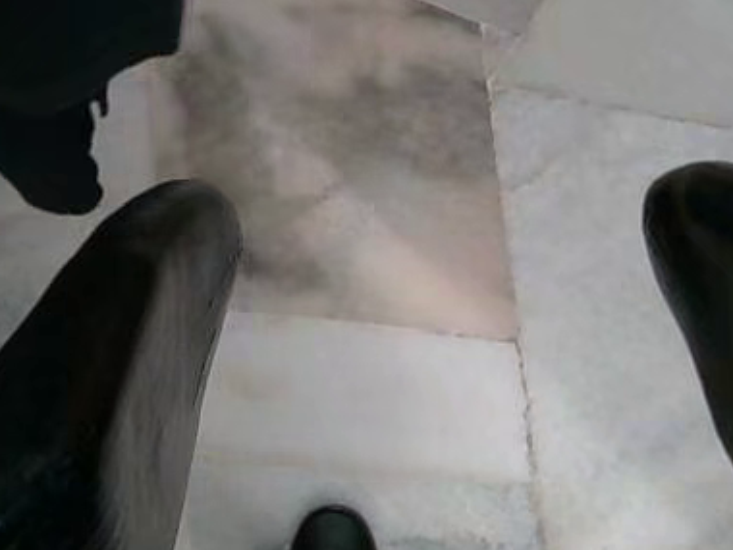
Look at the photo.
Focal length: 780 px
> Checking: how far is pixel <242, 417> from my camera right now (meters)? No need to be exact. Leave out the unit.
0.65
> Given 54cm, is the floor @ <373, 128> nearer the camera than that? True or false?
false
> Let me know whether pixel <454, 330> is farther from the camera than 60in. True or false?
false
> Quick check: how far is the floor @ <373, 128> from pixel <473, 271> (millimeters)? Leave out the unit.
154
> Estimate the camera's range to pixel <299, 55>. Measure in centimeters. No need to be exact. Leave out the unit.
70
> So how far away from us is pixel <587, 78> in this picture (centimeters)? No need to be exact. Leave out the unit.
70
